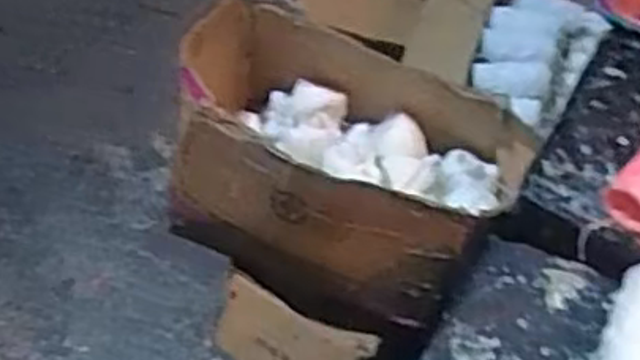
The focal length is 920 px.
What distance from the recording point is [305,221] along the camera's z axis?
937mm

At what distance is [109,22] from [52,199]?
1.641 ft

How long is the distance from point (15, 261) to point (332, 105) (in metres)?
0.764

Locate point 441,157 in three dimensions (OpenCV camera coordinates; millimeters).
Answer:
(140, -26, 1072)

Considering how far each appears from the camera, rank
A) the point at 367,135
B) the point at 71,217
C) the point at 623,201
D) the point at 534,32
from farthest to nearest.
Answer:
the point at 71,217 → the point at 534,32 → the point at 367,135 → the point at 623,201

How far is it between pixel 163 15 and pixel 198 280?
68.9 cm

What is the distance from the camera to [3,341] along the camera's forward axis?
1499 mm

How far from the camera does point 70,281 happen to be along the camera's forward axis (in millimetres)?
1576

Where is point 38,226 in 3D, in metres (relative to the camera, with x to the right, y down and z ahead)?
(-0.510, 0.085, 1.637)

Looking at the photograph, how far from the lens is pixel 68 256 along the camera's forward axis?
160.7cm

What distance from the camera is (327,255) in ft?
3.124

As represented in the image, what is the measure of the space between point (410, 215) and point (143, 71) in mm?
1097

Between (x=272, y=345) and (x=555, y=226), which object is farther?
(x=272, y=345)

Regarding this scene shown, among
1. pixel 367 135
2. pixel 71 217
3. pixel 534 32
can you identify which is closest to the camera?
pixel 367 135

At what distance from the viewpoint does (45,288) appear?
157.0cm

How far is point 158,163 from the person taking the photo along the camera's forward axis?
173.2 cm

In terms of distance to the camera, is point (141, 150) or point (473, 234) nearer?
point (473, 234)

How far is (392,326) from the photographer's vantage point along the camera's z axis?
1.020m

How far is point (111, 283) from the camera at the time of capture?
62.15 inches

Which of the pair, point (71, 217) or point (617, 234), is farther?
point (71, 217)

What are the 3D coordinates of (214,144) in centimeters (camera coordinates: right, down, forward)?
(-10.9, -3.7, 94.1)

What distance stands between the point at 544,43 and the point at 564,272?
63.5cm

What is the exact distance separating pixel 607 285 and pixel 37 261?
1087mm
